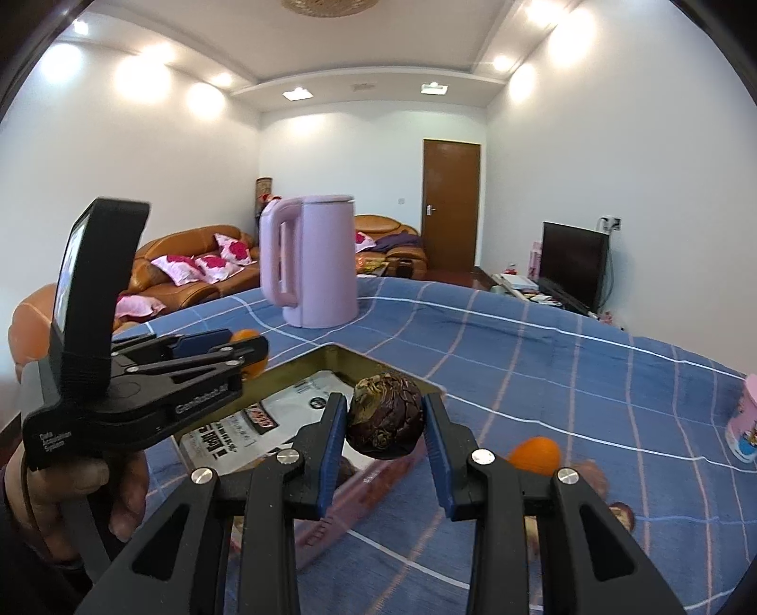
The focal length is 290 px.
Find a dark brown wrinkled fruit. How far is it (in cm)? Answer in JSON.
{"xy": [386, 421], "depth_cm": 10.3}
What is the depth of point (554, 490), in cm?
5.9
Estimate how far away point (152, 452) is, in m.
0.187
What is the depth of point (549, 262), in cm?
178.6
